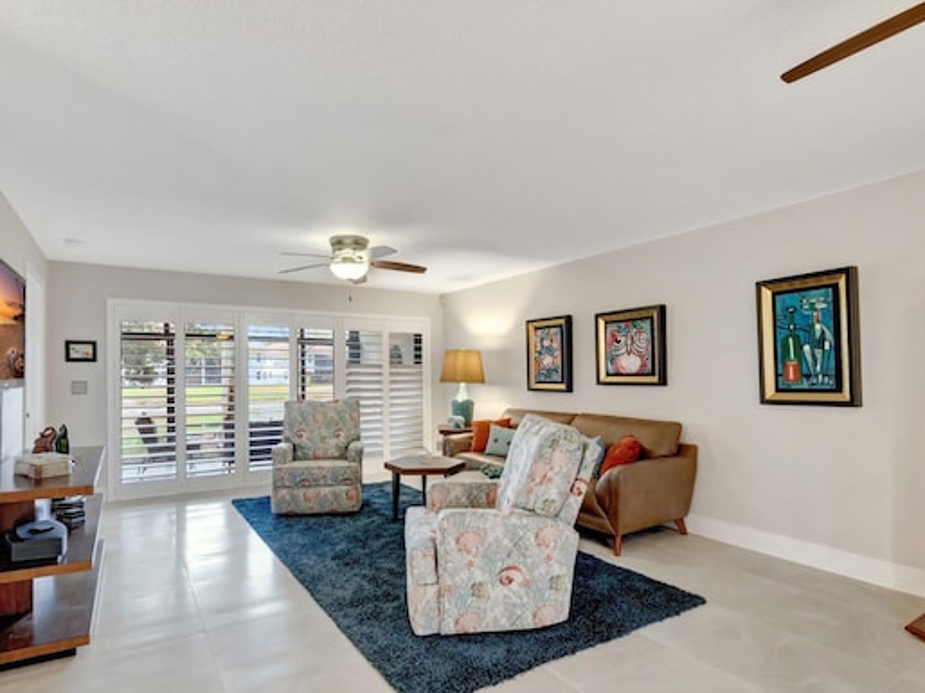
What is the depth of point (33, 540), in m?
2.361
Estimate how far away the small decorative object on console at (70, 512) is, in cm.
310.0
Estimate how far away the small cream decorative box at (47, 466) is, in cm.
254.7
